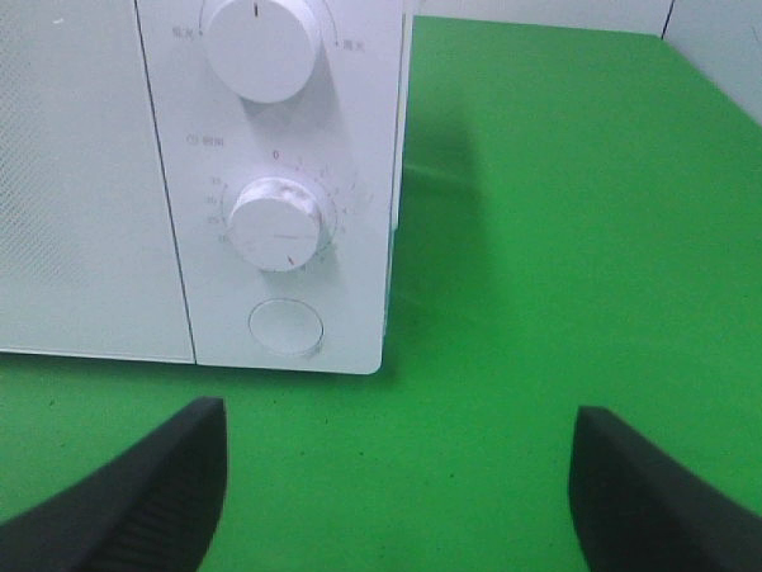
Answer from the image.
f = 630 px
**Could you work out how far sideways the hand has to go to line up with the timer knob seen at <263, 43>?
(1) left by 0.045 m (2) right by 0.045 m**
1

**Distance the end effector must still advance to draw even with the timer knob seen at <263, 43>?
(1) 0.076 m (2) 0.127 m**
2

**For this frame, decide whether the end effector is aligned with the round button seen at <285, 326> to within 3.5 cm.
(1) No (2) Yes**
1

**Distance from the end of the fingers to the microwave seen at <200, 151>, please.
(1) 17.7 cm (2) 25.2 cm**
1

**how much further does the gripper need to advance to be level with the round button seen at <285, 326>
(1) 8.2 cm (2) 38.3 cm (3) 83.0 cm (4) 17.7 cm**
4

